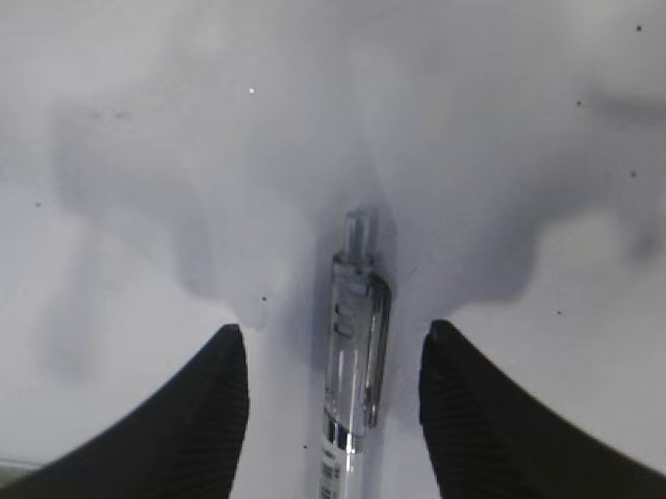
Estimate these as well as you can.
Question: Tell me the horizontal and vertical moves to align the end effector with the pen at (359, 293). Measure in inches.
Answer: right by 0.3in, up by 0.2in

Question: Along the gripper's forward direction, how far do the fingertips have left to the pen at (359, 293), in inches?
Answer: 0.4in

